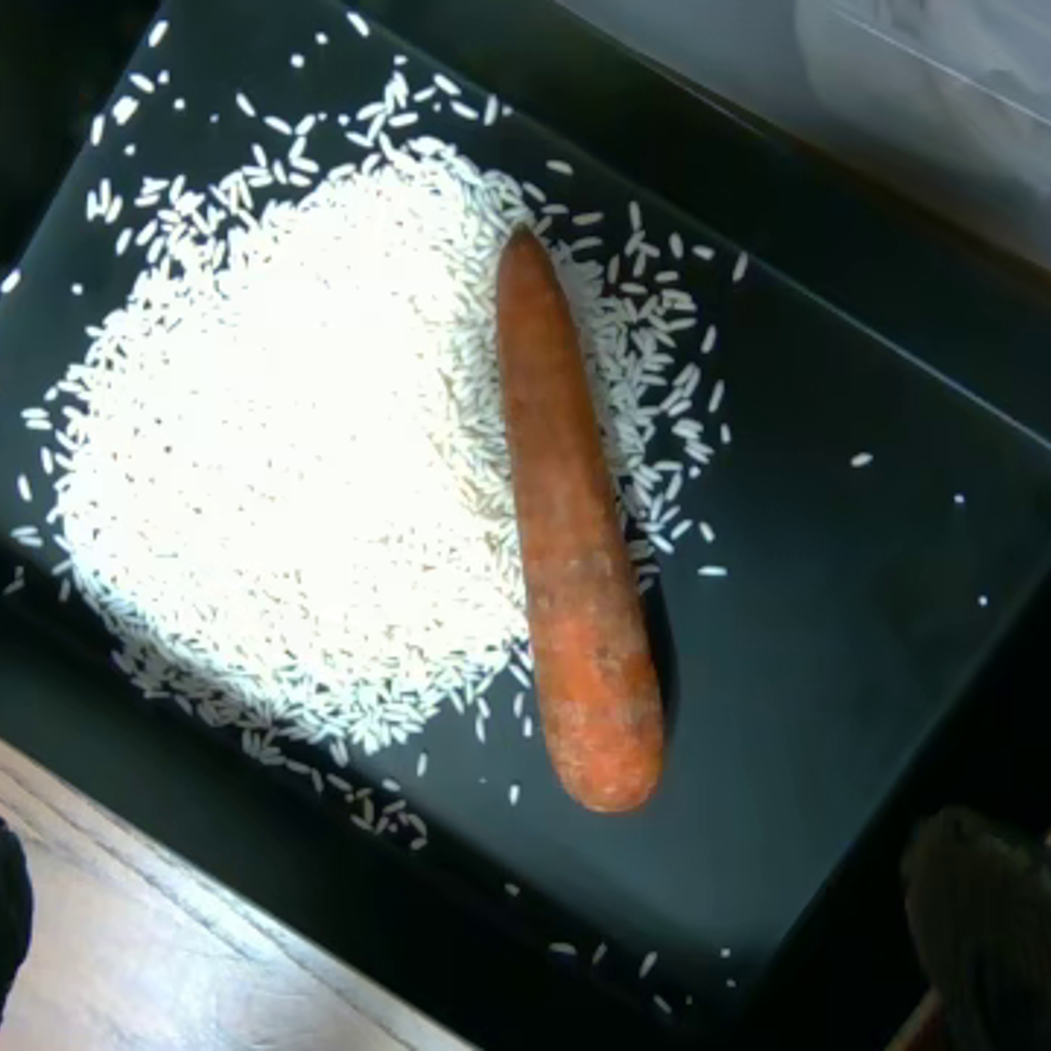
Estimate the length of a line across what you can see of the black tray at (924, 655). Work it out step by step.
Actual size: about 18.9 cm
Edges: (237, 887), (717, 112)
Size in pixels = sqrt((717 - 237)^2 + (887 - 112)^2) = 912 px
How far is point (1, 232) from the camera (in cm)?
22.6
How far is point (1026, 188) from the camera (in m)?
0.195
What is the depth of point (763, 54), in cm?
20.7
